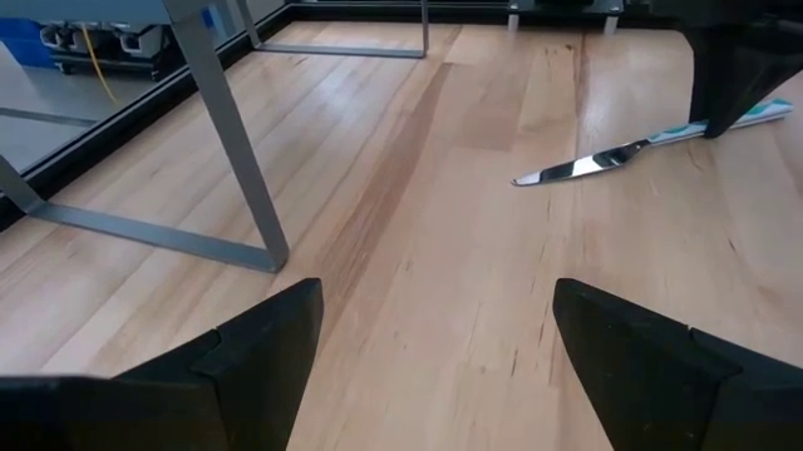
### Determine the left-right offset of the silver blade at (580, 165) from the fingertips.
Right: 11 cm

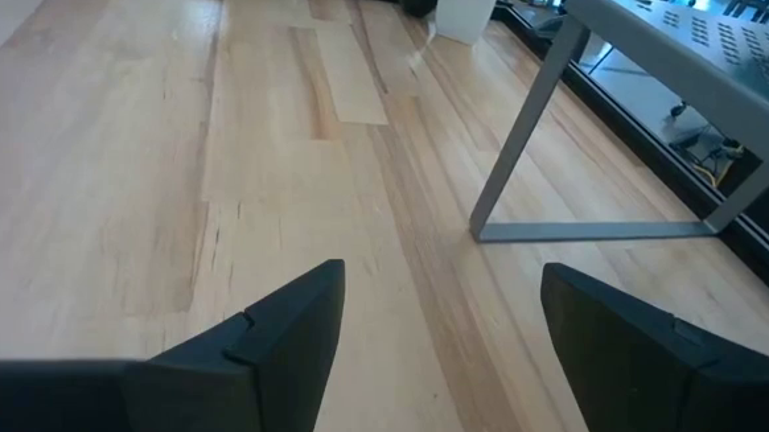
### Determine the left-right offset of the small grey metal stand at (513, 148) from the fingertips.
Right: 4 cm

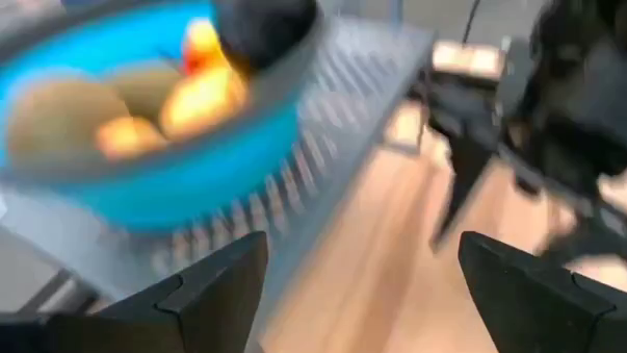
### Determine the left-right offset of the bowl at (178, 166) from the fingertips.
Left: 7 cm

